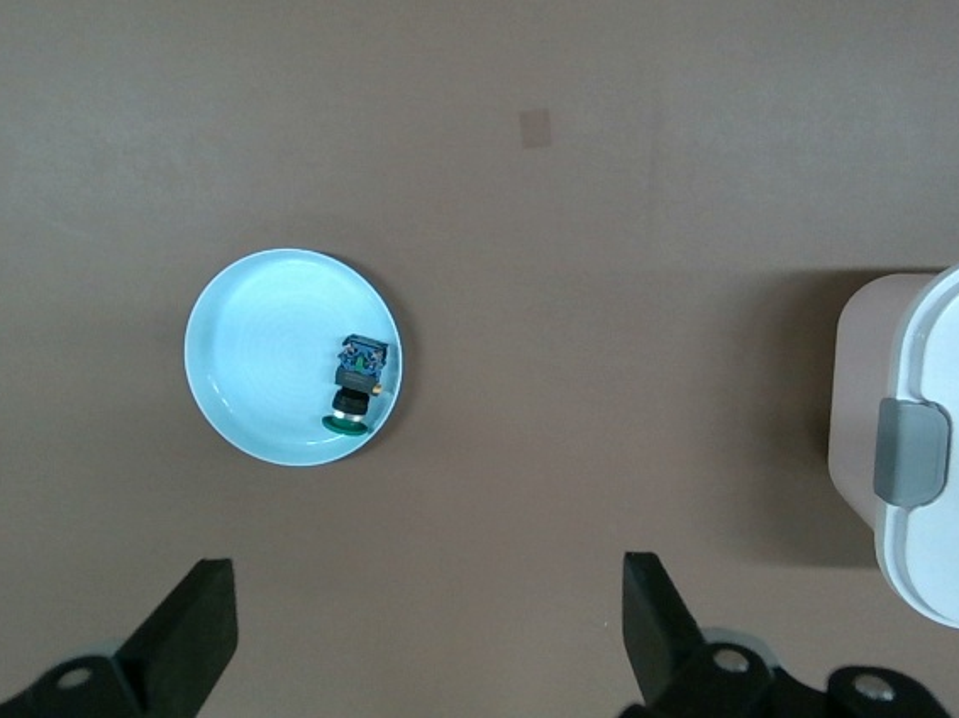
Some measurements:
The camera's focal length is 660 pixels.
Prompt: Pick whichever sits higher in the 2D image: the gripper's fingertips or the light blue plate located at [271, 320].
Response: the light blue plate located at [271, 320]

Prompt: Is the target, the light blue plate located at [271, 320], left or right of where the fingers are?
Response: left

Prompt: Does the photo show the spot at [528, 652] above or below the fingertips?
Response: below

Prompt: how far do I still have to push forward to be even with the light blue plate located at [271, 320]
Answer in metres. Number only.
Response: 0.396

